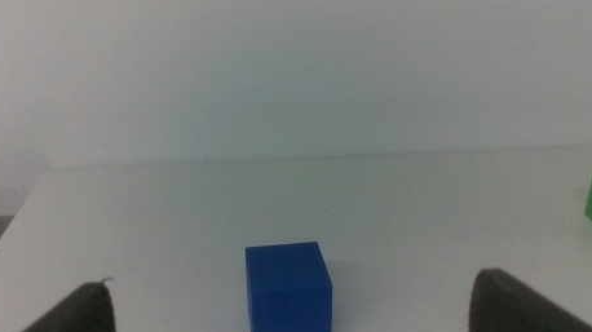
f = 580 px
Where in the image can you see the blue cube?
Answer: (x=286, y=296)
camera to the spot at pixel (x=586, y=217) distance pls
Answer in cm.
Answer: 52.3
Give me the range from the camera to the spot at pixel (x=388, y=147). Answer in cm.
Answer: 64.8
